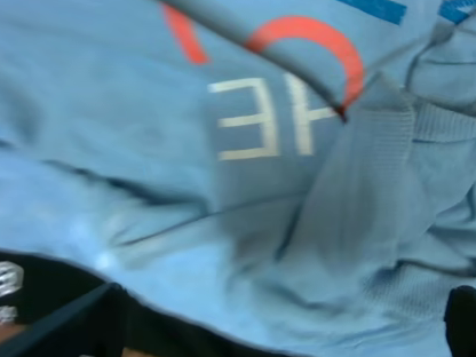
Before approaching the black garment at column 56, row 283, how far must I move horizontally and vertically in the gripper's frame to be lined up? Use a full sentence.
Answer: It's 122 millimeters left and 65 millimeters down in the gripper's frame.
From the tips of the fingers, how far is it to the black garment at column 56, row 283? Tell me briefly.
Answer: That's about 159 millimeters.
